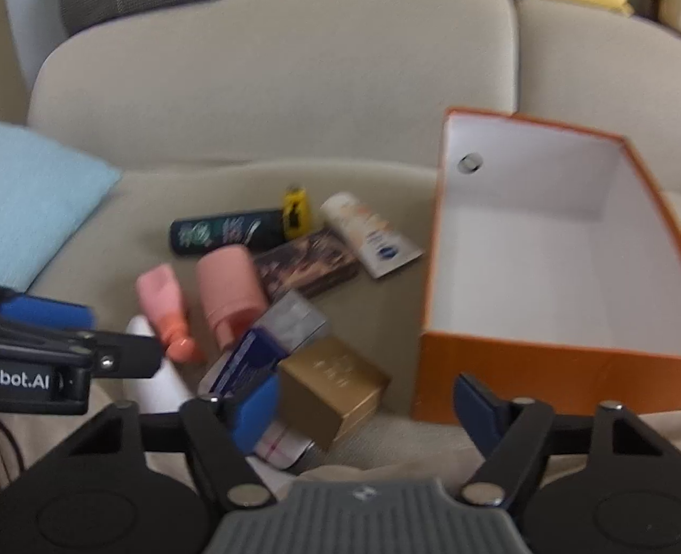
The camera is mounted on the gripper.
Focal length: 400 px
Can you tell how far the point at <378, 143> is from the camera?
I'd estimate 63.1 cm.
Where along the depth axis is the point at <323, 519>, counting from the camera?
Looks like 5.0 cm.
Compute the depth of the point at <563, 334> in camera coordinates.
Depth: 33.8 cm.
Compute the depth of the point at <495, 377> in camera coordinates.
Roughly 21.7 cm from the viewpoint.
